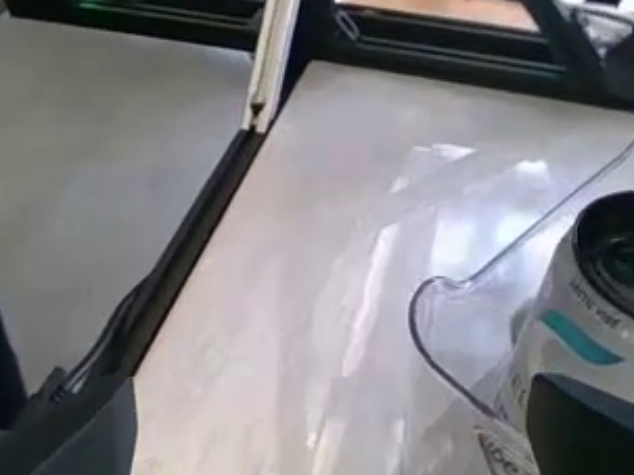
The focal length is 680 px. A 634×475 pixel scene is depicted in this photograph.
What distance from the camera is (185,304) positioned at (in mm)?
380

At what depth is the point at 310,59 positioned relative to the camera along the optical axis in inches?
22.58

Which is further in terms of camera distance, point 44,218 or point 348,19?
point 44,218

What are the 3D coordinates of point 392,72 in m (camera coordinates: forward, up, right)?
(0.567, 0.133, 0.060)

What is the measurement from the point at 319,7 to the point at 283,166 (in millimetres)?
153

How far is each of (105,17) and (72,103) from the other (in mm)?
1562

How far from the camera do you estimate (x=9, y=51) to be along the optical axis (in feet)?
7.540

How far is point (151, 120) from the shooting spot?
2.015 metres

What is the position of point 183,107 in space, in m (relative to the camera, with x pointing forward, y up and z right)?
(2.065, 0.390, -0.408)

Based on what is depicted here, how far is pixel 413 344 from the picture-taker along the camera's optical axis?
36.6 centimetres

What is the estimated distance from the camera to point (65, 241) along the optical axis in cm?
162.3

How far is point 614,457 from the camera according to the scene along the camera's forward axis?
0.277ft

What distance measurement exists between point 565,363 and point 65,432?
174 millimetres

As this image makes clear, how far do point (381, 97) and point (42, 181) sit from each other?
148.0 cm

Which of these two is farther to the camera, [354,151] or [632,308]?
[354,151]

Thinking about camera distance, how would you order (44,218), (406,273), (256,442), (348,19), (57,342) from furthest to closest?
(44,218)
(57,342)
(348,19)
(406,273)
(256,442)

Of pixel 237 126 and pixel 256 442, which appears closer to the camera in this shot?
pixel 256 442

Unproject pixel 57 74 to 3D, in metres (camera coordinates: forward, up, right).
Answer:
(2.186, 0.526, -0.841)

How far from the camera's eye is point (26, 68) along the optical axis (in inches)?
87.28

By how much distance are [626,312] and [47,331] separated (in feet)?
4.623

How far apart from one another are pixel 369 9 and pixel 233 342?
375mm

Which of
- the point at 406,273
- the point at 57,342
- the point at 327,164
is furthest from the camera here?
the point at 57,342

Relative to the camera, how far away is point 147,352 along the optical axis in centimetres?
35.7
